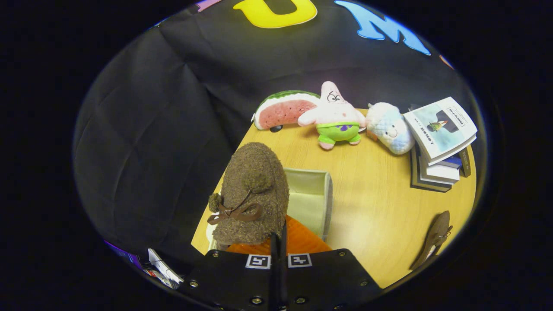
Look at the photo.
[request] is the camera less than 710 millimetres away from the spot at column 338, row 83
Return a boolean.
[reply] True
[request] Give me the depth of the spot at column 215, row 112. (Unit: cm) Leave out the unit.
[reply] 82.3
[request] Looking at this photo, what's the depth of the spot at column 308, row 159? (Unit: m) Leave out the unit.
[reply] 0.437
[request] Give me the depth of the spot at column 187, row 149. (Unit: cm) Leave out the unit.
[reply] 68.6
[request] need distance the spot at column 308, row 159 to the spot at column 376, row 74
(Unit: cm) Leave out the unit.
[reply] 48.3
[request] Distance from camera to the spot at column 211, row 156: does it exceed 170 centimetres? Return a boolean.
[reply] False
